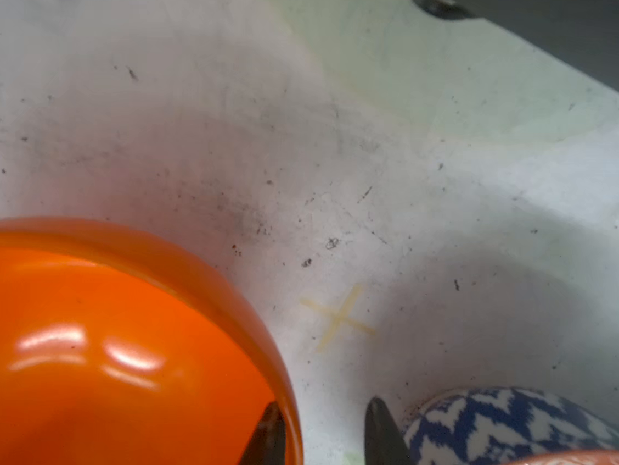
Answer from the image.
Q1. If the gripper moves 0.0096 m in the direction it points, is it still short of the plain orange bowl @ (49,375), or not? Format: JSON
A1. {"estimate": true}

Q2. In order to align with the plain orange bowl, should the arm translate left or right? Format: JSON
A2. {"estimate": "left"}

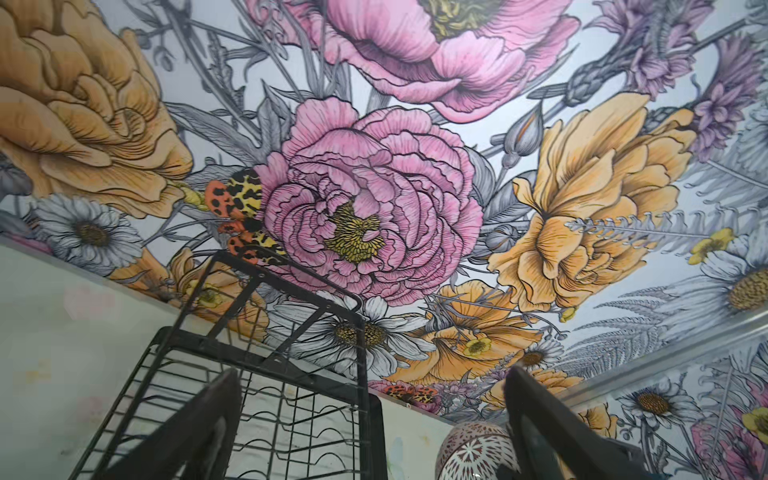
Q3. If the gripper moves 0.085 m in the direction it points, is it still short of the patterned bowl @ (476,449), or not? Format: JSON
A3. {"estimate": true}

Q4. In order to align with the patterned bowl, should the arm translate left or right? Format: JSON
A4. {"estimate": "right"}

